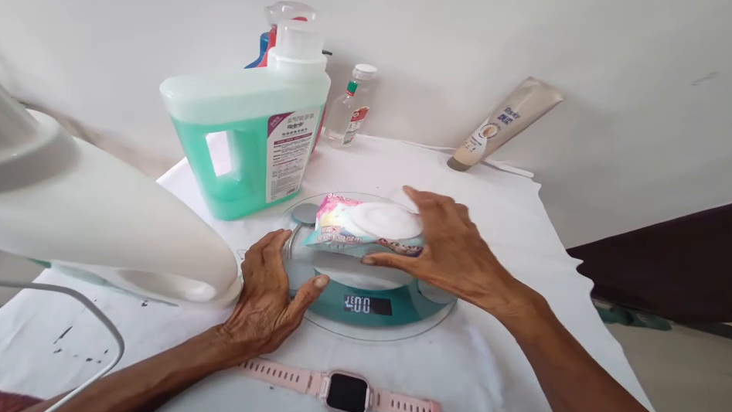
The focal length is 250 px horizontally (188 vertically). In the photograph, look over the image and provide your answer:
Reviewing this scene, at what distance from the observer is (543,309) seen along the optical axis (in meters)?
0.253

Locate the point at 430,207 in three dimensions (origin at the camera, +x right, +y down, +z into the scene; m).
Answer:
(0.066, 0.002, 0.295)

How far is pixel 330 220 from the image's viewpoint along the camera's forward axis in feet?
0.978

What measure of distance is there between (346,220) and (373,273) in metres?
0.138

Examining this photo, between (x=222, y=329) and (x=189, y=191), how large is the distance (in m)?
0.271

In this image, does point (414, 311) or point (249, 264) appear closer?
point (249, 264)

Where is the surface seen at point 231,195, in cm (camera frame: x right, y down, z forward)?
(-17.9, -1.8, 30.2)

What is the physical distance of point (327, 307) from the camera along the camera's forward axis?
303mm

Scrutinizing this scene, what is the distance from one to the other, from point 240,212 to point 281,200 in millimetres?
71

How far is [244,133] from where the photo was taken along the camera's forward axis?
0.772ft

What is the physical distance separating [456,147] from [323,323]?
0.563 m

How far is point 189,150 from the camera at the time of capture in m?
0.213

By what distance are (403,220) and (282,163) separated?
174 millimetres

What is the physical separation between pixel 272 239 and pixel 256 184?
0.339ft

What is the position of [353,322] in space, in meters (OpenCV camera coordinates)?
(-0.018, 0.185, 0.309)

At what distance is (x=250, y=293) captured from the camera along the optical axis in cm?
24.6

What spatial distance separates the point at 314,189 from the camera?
0.457 meters

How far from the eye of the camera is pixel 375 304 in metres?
0.326

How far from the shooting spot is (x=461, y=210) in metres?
0.321
